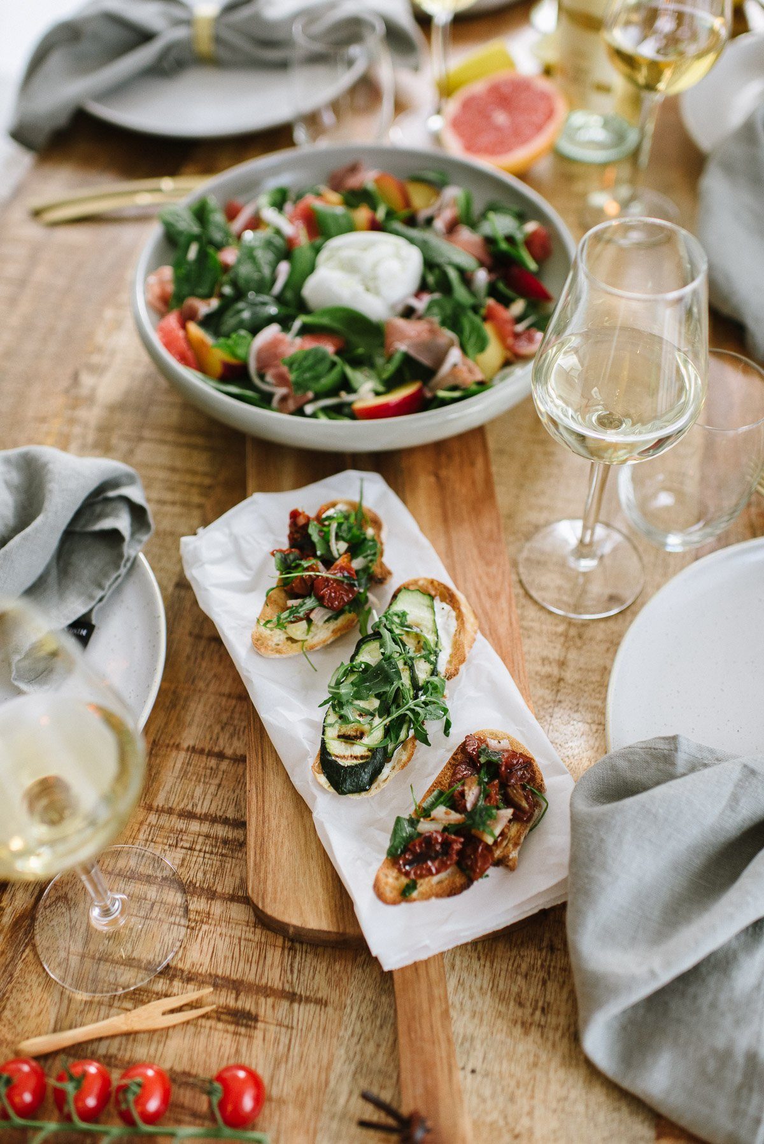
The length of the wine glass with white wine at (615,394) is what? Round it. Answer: about 21 centimetres
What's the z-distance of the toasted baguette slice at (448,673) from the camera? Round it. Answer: about 73 centimetres
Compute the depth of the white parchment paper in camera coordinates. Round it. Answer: about 72 centimetres
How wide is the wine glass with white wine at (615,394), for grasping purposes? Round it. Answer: about 9 centimetres
